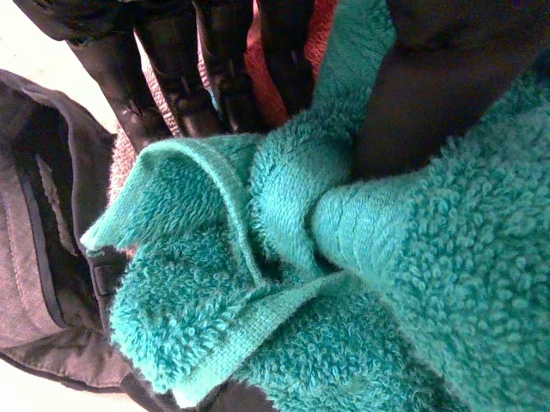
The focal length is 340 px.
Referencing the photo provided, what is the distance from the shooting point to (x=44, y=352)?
190 millimetres

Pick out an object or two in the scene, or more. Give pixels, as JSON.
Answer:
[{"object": "teal towel", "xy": [361, 301]}]

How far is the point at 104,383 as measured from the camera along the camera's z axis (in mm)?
189
